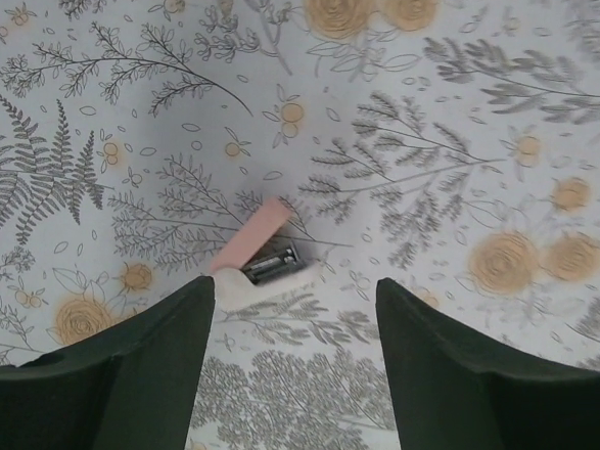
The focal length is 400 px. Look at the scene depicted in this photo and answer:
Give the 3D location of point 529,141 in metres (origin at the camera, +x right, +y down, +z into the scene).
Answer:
(0.132, -0.048, 0.227)

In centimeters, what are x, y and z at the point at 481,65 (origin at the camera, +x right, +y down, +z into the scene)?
(10.2, -8.9, 22.3)

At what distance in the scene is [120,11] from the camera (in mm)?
237

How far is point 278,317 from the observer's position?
259 millimetres

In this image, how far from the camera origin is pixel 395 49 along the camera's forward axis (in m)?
0.226

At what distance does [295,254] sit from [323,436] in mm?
134

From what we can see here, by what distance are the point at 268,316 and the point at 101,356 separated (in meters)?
0.186

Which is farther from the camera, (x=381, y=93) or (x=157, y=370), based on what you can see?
(x=381, y=93)

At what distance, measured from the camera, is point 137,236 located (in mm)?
259

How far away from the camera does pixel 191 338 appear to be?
0.121 metres

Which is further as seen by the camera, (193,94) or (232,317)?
(232,317)

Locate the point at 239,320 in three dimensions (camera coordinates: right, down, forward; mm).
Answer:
(-40, 63, 262)

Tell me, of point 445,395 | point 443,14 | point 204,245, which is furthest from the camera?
point 204,245

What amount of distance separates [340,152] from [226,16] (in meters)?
0.103

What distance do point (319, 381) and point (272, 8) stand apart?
233 millimetres

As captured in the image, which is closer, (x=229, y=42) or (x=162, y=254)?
(x=229, y=42)

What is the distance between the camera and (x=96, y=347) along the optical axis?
82mm

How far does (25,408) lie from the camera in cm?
4.9

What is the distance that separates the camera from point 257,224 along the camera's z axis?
0.227 metres

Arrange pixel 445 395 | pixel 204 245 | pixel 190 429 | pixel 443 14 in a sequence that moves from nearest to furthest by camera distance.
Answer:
1. pixel 445 395
2. pixel 443 14
3. pixel 204 245
4. pixel 190 429

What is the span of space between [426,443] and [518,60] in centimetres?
21.4

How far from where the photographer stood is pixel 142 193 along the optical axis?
0.833ft

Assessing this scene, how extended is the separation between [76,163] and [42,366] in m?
0.219
